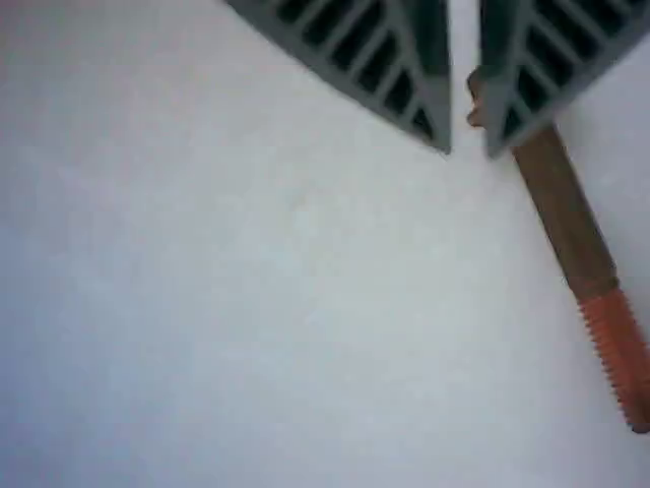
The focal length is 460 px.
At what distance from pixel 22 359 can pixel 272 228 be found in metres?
0.126

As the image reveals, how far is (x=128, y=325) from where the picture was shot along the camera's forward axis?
8.39 inches

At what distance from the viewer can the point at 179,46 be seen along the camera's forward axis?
224 mm

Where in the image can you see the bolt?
[562, 218]

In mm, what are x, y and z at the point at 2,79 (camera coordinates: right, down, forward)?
(-147, -74, 208)

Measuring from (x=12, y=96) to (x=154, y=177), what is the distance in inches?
2.81

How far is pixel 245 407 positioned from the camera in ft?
0.724

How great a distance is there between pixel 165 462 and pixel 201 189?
12.8 cm

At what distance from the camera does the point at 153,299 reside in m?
0.216

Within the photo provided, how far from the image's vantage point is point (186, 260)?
21.9cm

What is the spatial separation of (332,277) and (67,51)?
16.4 cm

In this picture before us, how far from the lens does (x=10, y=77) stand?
0.685 ft

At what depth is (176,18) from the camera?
0.737 ft

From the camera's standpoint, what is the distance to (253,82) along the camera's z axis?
0.752 feet

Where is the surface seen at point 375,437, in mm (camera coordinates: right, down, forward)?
(25, 97, 231)
